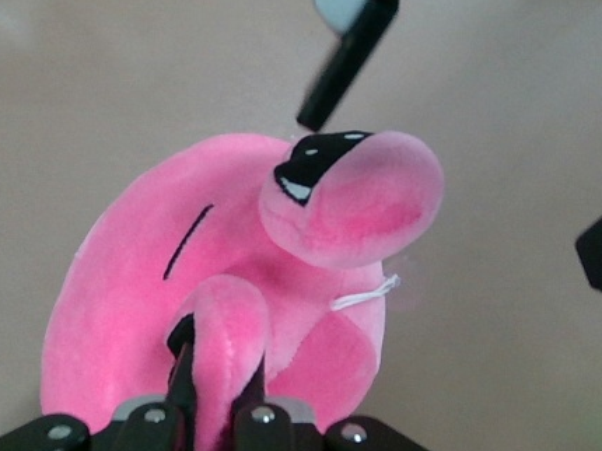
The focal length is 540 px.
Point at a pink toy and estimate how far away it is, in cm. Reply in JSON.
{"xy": [205, 247], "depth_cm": 17.9}
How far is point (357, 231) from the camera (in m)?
0.136
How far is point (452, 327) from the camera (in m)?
0.612
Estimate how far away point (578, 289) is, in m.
0.664
